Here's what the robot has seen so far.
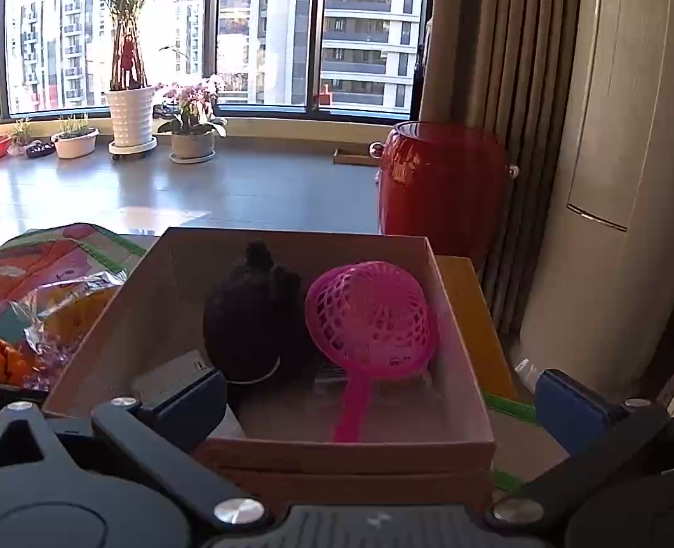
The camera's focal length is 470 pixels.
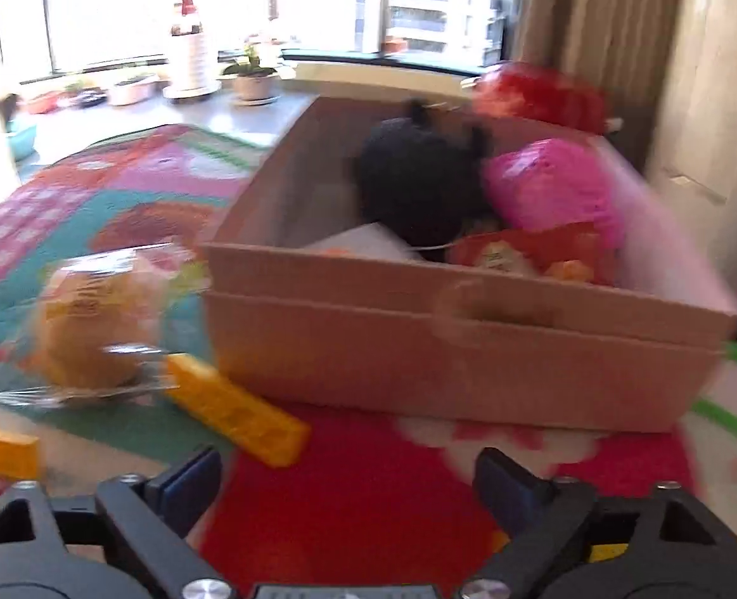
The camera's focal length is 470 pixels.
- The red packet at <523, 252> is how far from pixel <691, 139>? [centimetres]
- Approx. 74.9 centimeters
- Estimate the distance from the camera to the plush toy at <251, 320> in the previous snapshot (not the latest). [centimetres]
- Approx. 27.9 centimeters
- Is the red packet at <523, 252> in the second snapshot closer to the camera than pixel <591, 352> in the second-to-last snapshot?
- Yes
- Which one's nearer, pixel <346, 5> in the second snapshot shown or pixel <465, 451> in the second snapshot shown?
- Pixel <465, 451> in the second snapshot shown
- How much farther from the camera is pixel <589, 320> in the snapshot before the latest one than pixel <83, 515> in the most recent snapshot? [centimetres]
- 79.1 centimeters
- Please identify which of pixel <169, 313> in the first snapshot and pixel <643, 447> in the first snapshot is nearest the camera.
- Pixel <643, 447> in the first snapshot
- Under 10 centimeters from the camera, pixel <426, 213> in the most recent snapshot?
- No
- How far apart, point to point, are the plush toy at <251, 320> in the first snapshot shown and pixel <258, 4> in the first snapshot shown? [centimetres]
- Approx. 281.4 centimeters
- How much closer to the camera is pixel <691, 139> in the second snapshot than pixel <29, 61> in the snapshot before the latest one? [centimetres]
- 216.1 centimeters
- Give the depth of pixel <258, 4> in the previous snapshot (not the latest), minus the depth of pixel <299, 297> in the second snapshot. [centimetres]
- 237.0 centimeters
